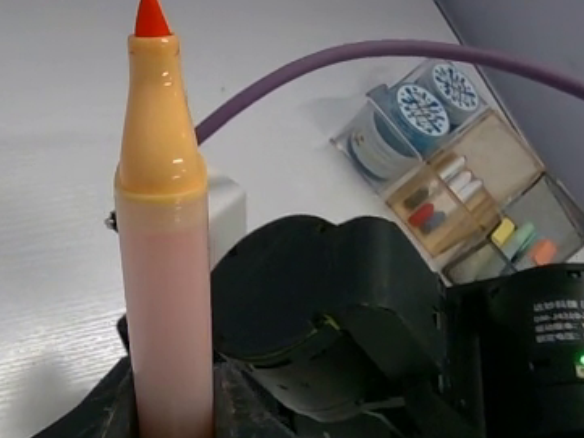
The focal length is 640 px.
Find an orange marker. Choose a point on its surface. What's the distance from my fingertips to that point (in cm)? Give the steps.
Where the fingertips would meet: at (180, 372), depth ≈ 14.9 cm
Orange marker: at (162, 173), depth ≈ 9.3 cm
Forward = object depth − fingertip depth = 9.3 − 14.9 = -5.6 cm
Right of the fingertips ≈ 0.0 cm
Down from the fingertips ≈ -3.5 cm
Total distance = √(forward² + right² + down²) = √((-5.6)² + 0.0² + (-3.5)²) = 6.6 cm
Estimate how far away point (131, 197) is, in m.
0.10
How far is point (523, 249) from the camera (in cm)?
64.1
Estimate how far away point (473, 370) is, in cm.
23.1
